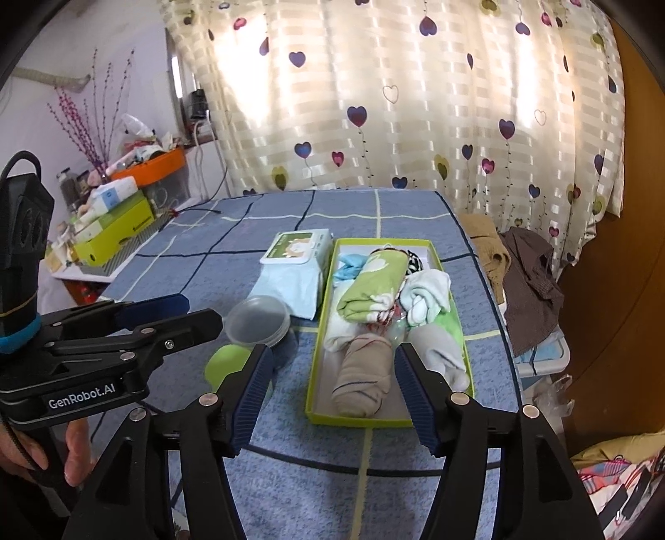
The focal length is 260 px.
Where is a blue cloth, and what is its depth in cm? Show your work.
Position in the image: (354, 261)
Edges: (346, 280), (354, 254)
Size in pixels = √((354 − 346)² + (280 − 254)²) = 27 px
Real size ≈ 3.5 cm
Distance from the camera = focal length × real size ÷ size in pixels = 260 × 3.5 ÷ 27 = 33.7 cm
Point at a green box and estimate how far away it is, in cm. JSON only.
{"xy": [315, 417], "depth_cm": 20.2}
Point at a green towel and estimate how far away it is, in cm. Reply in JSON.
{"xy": [368, 300], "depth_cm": 23.6}
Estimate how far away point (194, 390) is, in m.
0.250
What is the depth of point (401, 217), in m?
0.518
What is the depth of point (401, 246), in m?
0.398
